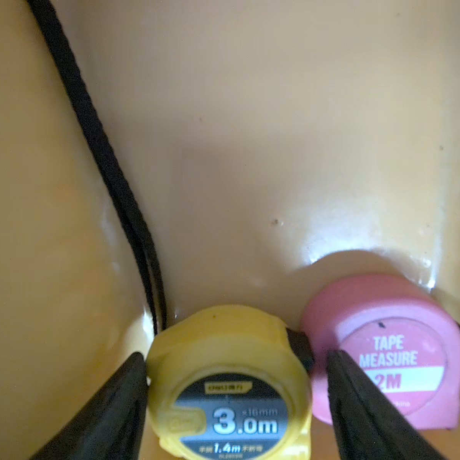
Distance from the claw tips to the rounded yellow plastic tape measure is estimated at 0.010 metres.
